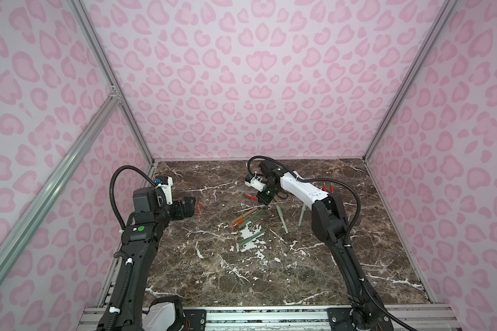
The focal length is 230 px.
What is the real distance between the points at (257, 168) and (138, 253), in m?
0.780
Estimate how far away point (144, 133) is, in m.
1.137
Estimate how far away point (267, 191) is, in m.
0.930
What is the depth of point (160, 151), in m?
1.237
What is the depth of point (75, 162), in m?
0.707
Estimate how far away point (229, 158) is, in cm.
126.7
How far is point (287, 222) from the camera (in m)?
0.990
